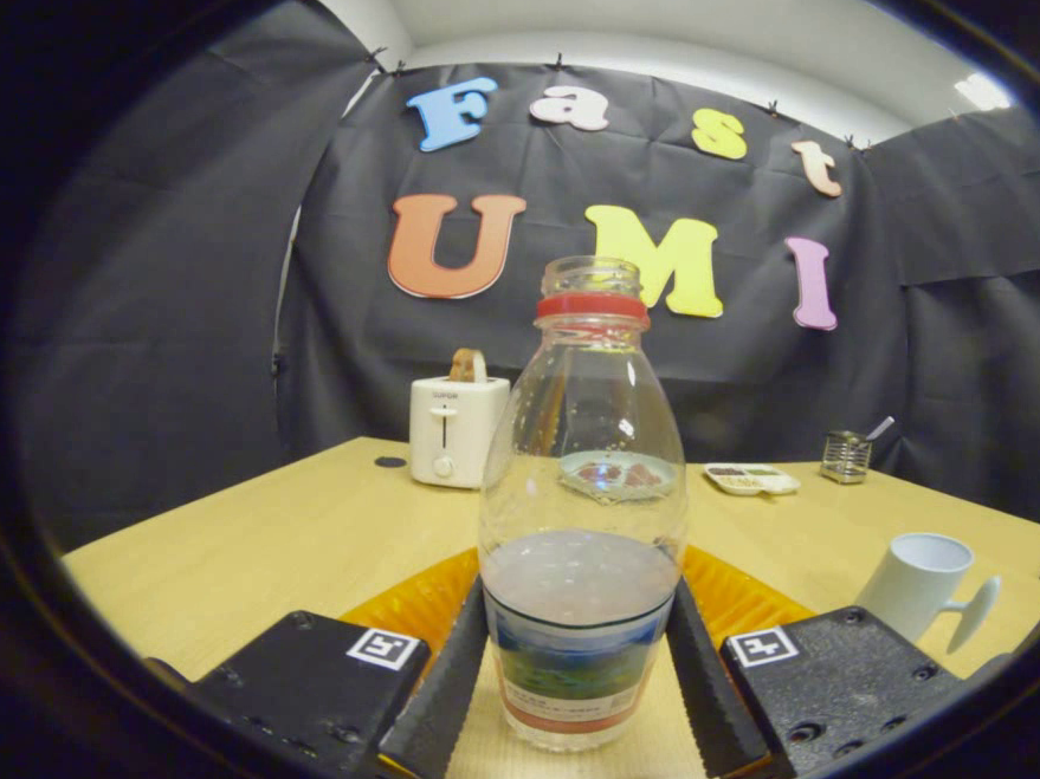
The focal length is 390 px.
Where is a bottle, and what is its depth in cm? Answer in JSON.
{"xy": [582, 486], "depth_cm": 9.1}
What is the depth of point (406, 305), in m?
0.76
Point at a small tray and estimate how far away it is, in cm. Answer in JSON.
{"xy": [745, 480], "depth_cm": 60.9}
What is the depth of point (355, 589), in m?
0.22
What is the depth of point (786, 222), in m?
0.91
